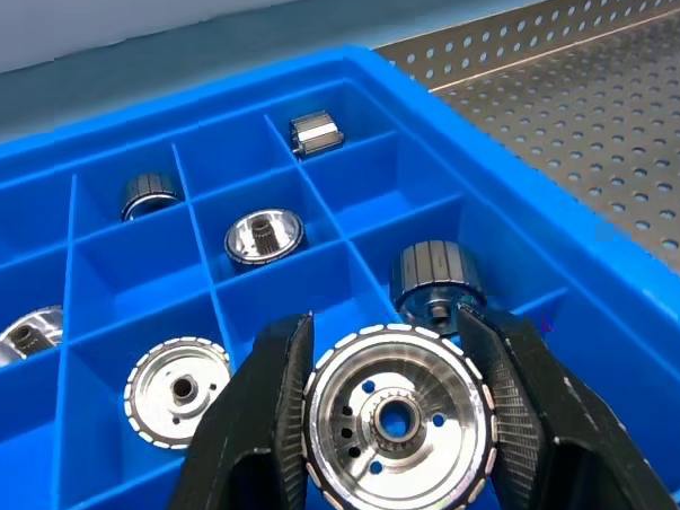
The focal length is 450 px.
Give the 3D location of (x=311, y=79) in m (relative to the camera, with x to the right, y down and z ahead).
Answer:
(-0.014, -0.090, 0.228)

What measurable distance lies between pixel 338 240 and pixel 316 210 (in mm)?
30

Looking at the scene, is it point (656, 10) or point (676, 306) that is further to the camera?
point (656, 10)

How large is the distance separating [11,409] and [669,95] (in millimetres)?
431

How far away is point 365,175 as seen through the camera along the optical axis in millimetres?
217

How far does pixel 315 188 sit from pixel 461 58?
0.768ft

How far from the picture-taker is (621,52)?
374mm

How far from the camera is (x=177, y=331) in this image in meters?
0.165

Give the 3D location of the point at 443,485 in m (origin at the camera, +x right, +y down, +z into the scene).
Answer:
(0.019, 0.041, 0.079)

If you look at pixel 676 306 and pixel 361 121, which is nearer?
pixel 676 306

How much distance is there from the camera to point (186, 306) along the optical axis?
16.1 centimetres

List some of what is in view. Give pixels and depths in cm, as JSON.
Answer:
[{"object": "metal roller", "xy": [397, 422], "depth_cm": 8.8}]

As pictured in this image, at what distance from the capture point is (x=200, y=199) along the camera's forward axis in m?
0.190

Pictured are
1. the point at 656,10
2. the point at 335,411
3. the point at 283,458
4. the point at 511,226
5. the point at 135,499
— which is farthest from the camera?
the point at 656,10

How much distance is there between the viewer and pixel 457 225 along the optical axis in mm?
180

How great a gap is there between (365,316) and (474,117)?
0.685 ft

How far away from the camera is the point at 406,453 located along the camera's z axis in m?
0.084

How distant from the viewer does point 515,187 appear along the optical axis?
0.145 meters
